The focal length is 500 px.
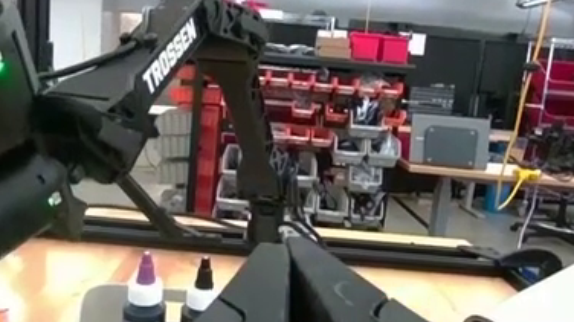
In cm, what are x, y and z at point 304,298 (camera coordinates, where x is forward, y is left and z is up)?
(8.7, -0.3, -2.4)

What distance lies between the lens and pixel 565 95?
389.7cm

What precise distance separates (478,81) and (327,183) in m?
2.405

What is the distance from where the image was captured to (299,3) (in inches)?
188.82

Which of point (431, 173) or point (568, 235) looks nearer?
point (431, 173)

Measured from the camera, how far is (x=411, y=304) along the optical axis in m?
0.638

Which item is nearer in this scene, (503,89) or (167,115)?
(167,115)

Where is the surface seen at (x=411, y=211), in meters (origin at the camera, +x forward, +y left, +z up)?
(3.557, -0.857, -0.353)

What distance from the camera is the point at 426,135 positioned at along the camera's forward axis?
91.75 inches

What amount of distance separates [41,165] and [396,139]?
86.20 inches

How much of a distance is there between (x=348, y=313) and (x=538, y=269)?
2.579 feet

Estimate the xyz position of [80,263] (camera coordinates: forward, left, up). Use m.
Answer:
(0.641, 0.279, -0.138)

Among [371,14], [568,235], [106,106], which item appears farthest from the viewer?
[371,14]

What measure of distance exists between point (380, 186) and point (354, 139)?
0.258 meters

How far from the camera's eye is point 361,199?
93.30 inches

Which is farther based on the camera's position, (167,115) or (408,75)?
(167,115)

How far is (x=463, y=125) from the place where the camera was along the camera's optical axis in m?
2.311

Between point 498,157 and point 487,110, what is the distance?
1.767 metres

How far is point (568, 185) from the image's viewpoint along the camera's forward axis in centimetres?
236.3

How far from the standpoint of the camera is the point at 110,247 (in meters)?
0.709

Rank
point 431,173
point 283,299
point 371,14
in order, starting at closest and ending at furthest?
1. point 283,299
2. point 431,173
3. point 371,14

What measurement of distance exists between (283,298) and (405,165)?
2.265m

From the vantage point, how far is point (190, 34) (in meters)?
0.438
